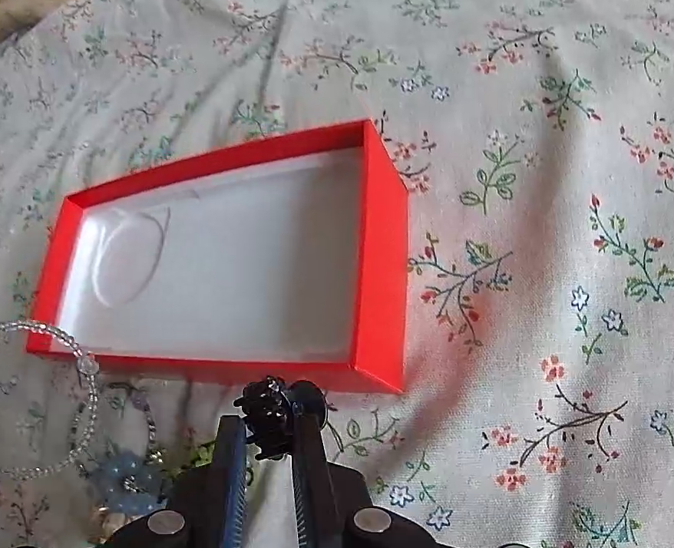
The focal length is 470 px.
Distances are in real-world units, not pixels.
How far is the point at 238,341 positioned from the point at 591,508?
15.7 cm

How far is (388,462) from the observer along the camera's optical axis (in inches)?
6.96

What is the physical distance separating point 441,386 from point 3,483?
11.53 inches

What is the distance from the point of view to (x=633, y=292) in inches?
6.70

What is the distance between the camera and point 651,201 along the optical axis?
7.06 inches

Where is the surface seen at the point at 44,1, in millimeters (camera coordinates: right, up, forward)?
(-313, 321, 394)

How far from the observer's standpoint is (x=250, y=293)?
18.9 centimetres

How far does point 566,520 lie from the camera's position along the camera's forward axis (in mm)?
148

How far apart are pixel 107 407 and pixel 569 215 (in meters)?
0.260

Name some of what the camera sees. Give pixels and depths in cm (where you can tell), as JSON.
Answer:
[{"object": "clear beaded bracelet", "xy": [28, 399]}, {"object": "bed", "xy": [631, 175], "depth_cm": 18.6}]

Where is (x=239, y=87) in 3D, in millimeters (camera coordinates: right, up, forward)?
(-63, 128, 300)

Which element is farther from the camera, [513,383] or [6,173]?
[6,173]

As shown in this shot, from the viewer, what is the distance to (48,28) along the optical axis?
40.5 cm

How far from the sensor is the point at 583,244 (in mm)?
181

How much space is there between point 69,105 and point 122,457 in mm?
369

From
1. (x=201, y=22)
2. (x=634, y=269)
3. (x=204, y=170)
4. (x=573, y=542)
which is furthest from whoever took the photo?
(x=201, y=22)

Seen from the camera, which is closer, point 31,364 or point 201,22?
point 31,364

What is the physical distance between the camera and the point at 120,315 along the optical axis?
21.6cm
